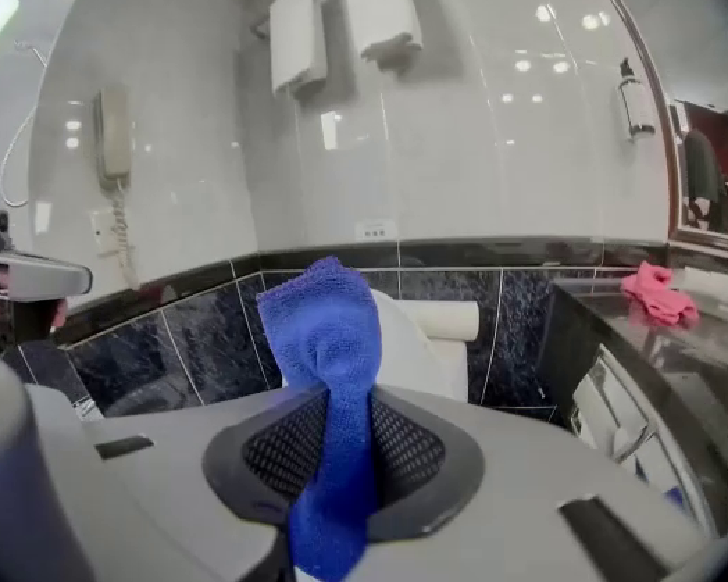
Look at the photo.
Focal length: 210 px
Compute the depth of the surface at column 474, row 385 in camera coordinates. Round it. 52 cm
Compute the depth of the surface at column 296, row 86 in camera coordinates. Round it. 35 cm
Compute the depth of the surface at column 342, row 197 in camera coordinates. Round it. 48 cm
